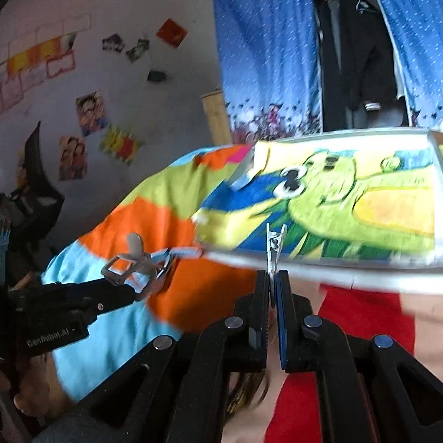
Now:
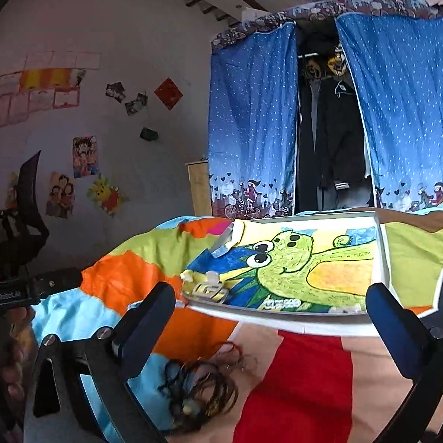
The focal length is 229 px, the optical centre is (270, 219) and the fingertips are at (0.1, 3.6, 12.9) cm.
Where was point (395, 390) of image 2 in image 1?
out of view
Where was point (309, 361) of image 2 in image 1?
[360, 327]
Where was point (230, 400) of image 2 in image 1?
[259, 390]
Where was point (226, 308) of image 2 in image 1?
[252, 255]
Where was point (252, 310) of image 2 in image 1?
[284, 256]
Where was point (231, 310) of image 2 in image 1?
[257, 257]
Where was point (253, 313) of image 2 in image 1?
[287, 262]
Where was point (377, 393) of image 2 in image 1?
out of view
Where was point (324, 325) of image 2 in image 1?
[378, 277]
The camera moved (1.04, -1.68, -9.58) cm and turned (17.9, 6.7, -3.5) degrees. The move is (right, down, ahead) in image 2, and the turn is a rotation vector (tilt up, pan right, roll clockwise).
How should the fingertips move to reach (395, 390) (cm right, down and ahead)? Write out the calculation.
Match in image 1: out of view, so can't triangulate
Estimated depth ≈ 17.5 cm
Right of the camera ≈ 14.3 cm
Down from the camera ≈ 19.6 cm
From the fingertips = (right, down, depth) − fingertips = (14.3, 19.6, 17.5) − (0.1, 3.6, 12.9) = (14.2, 16.0, 4.6) cm
Between the fingers? no
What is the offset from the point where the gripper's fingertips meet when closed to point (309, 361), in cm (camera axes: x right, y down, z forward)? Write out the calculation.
Match in image 1: (360, 327)
Lens distortion: too large to triangulate
Estimated depth ≈ 26.6 cm
Right of the camera ≈ 5.3 cm
Down from the camera ≈ 19.4 cm
From the fingertips = (right, down, depth) − fingertips = (5.3, 19.4, 26.6) − (0.1, 3.6, 12.9) = (5.2, 15.8, 13.7) cm
Between the fingers? no
